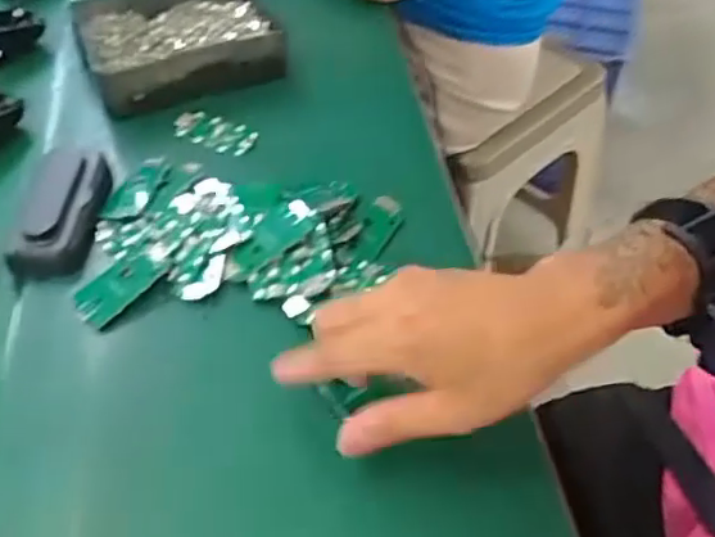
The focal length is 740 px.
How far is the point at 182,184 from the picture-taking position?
20.48 inches

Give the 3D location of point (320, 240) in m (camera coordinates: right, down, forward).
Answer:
(-0.025, -0.018, 0.477)

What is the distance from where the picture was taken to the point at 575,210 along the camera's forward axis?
4.120 ft

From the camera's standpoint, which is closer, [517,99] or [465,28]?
[465,28]

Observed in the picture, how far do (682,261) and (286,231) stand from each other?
23.0 cm

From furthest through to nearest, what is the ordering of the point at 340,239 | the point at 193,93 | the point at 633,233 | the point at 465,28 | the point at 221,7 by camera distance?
the point at 465,28 → the point at 221,7 → the point at 193,93 → the point at 340,239 → the point at 633,233

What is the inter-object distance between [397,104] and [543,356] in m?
0.55

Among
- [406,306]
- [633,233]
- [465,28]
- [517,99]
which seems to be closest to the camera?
[406,306]

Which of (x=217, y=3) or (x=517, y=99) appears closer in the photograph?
(x=217, y=3)

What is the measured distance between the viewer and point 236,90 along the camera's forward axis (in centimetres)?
60.2

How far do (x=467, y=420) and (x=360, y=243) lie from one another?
16.3cm

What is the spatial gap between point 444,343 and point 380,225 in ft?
0.55

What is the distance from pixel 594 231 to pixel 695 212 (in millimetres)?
936

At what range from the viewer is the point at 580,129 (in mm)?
1032

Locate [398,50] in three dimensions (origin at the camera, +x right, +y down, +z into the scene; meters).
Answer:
(0.045, -0.244, 0.818)

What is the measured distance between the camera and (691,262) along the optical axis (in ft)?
1.23

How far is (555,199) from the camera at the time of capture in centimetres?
131.6

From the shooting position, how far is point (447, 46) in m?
0.83

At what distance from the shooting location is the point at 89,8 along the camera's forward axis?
0.60m

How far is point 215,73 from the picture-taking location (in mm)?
583

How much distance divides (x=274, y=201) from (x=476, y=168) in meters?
0.48

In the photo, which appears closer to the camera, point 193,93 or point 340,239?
point 340,239

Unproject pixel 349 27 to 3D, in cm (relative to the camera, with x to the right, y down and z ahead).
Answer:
(-0.9, -25.9, 77.8)
